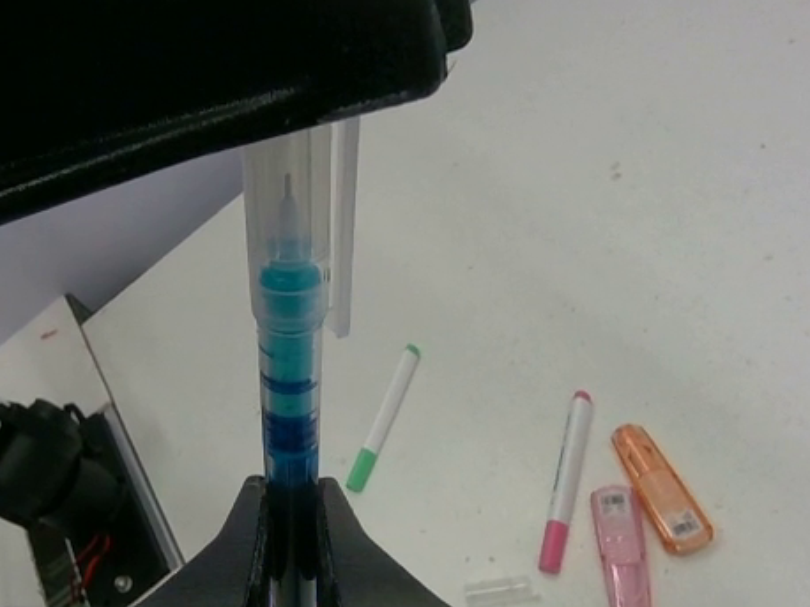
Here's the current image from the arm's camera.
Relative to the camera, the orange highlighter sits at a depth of 39.0 cm.
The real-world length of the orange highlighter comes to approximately 8.3 cm.
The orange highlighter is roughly 2.4 cm across.
